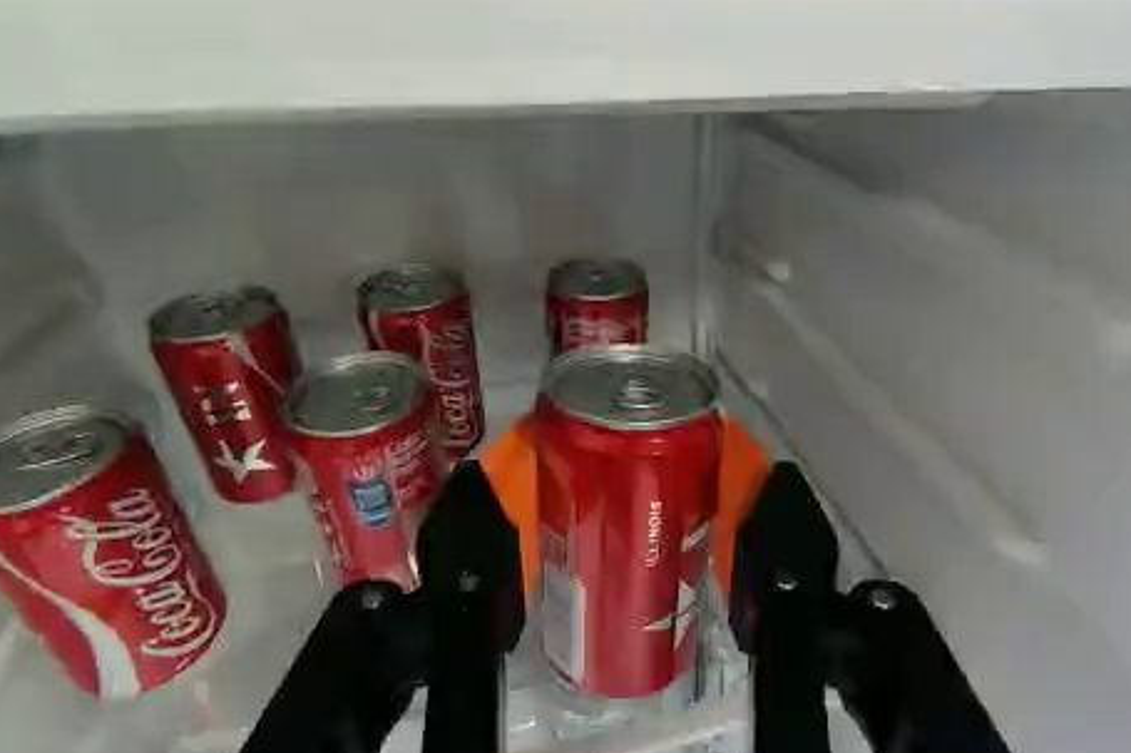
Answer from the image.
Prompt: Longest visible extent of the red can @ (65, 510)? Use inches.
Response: It measures roughly 4 inches.

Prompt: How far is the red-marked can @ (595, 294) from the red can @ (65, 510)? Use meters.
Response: I get 0.22 meters.

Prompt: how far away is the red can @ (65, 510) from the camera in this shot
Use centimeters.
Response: Roughly 18 centimeters from the viewpoint.

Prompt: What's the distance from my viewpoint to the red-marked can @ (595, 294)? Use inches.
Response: Roughly 12 inches.

